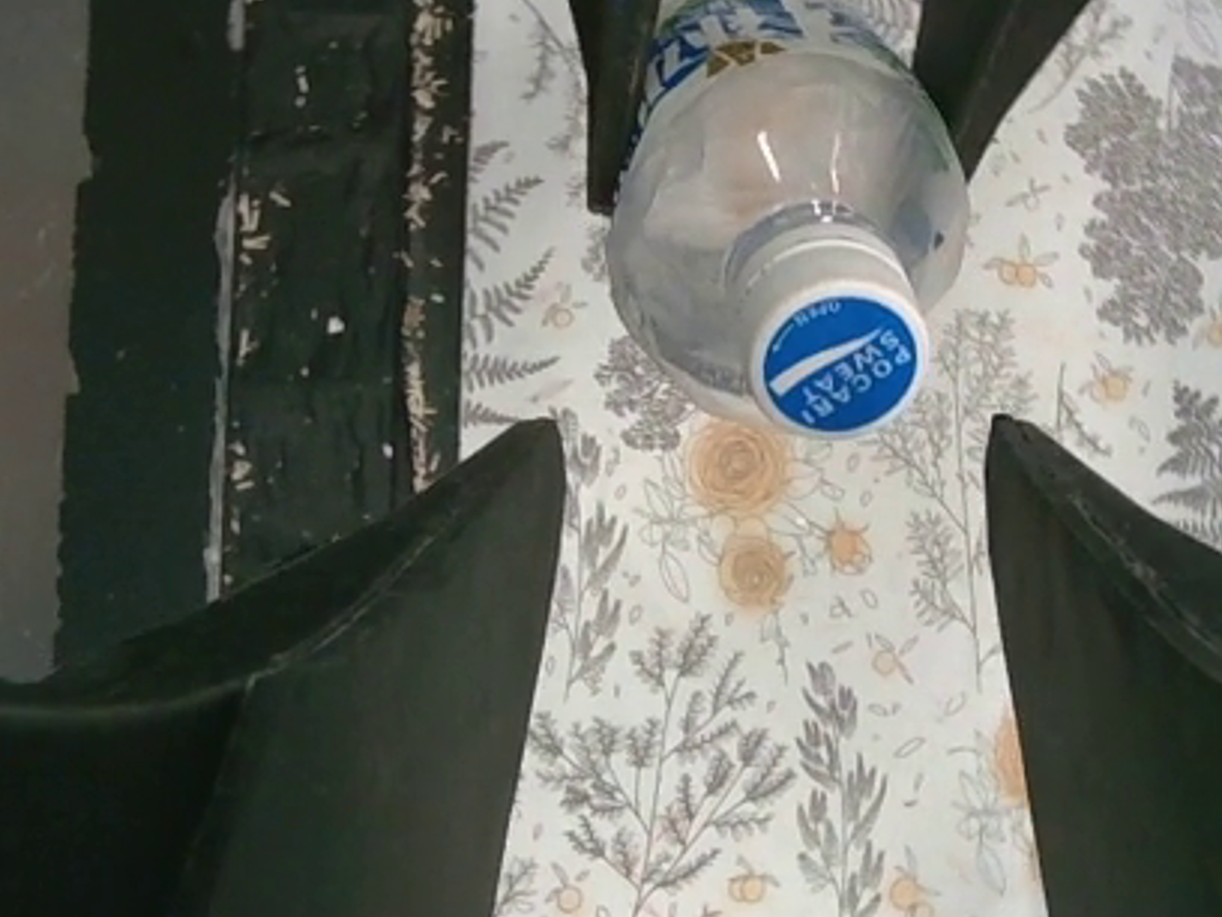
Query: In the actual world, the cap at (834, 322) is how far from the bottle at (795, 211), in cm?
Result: 2.8 centimetres
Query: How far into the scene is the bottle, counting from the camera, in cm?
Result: 20.0 centimetres
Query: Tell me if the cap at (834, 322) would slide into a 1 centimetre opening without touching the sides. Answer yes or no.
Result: no
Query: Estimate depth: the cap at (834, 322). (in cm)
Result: 18.0 centimetres
